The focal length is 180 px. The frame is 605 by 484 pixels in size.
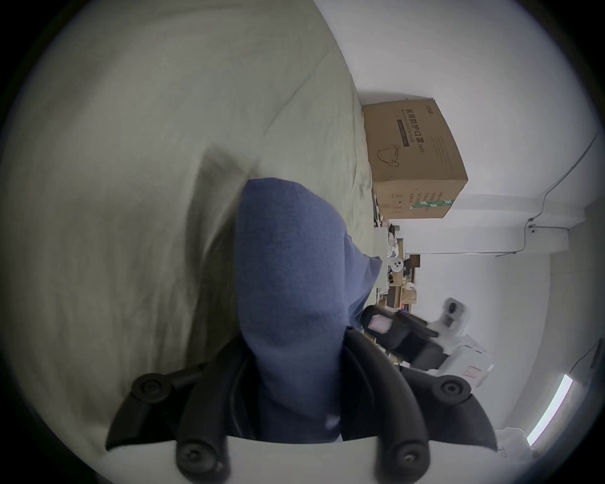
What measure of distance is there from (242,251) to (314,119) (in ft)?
0.56

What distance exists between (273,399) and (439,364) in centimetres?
19.3

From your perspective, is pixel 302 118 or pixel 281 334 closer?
pixel 281 334

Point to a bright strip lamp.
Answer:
[550, 410]

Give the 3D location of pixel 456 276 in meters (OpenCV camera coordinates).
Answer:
(2.719, 0.598, 2.371)

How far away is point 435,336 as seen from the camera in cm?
14.8

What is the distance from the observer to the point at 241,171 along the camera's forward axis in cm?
8.4

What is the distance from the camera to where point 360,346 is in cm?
6.6

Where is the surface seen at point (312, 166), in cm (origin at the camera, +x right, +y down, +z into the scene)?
(0.9, -7.3, 16.1)

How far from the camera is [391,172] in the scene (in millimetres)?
738

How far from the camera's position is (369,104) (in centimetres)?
86.5

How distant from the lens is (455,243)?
2409 millimetres

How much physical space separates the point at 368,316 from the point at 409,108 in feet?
3.88

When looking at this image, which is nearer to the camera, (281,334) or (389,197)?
(281,334)

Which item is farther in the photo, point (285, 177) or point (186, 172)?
point (285, 177)

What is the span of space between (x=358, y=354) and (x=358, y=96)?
1189 millimetres

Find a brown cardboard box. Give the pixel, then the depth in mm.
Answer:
(416, 157), 689 mm

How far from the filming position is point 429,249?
2625mm

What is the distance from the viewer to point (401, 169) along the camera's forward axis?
0.72 m
